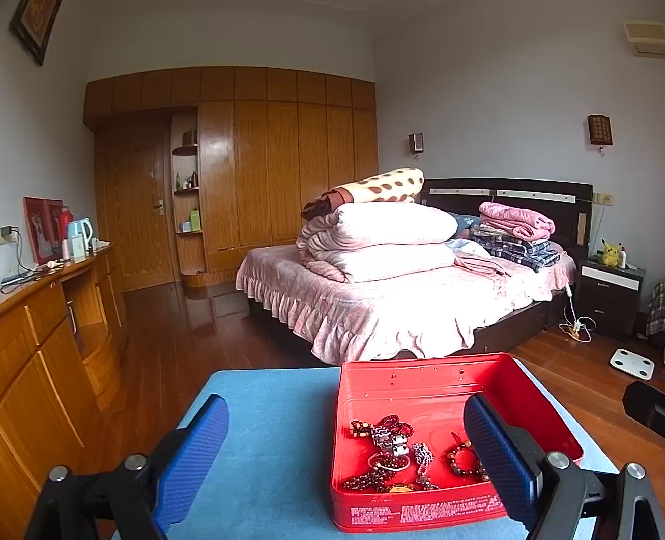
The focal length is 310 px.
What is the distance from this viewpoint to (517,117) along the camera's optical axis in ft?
7.26

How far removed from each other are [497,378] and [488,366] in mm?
25

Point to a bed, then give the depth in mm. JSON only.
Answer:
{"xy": [397, 298], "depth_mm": 1076}

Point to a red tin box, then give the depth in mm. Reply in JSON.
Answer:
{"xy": [448, 514], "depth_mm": 197}

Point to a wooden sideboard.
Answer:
(16, 369)

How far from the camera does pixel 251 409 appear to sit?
1.353 ft

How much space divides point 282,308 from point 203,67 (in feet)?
9.96

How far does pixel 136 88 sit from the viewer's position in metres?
2.48

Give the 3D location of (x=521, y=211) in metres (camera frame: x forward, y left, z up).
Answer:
(1.590, -1.109, 0.382)

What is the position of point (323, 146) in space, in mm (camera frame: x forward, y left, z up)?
(3644, 116, 1526)

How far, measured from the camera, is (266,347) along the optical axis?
1873 mm

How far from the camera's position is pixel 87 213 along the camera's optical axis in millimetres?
2681

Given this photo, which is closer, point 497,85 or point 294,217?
point 497,85

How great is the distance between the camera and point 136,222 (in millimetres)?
3205

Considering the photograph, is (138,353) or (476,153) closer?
(138,353)

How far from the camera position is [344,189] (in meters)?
1.23

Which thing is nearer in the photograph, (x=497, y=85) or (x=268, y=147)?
(x=497, y=85)

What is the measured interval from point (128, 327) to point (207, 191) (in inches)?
64.07

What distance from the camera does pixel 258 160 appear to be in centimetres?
329.9

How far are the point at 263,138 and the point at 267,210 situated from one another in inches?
33.46
